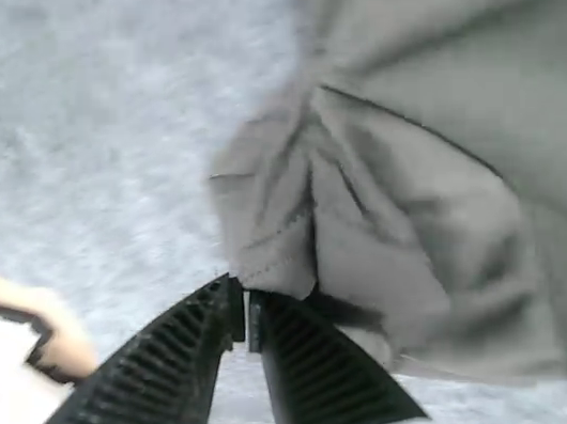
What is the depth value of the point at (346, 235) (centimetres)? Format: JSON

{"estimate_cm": 14.0}

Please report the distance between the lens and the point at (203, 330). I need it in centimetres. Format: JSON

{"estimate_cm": 10.9}

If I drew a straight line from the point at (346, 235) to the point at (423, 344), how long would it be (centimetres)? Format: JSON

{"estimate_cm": 4.4}

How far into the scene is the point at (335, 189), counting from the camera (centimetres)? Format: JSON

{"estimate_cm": 13.7}

